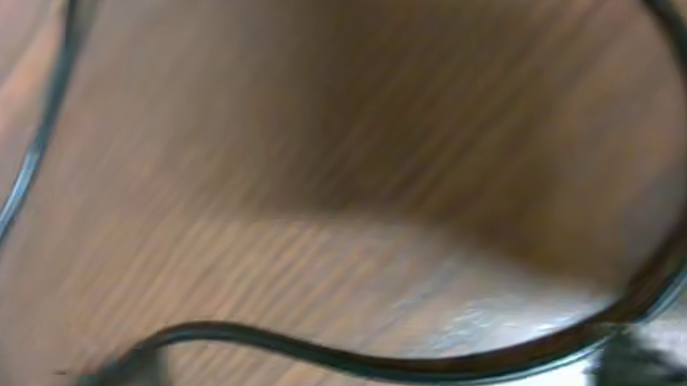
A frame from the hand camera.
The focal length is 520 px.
> What's the camera depth reading for the point at (476, 162)? In centimeters, please.
approx. 14.4 cm
> What distance separates the point at (202, 186) from the camera? In centimeters, please.
approx. 18.2 cm
> From where this photo was taken, how far away is the point at (132, 332)? In centimeters, please.
approx. 19.9 cm
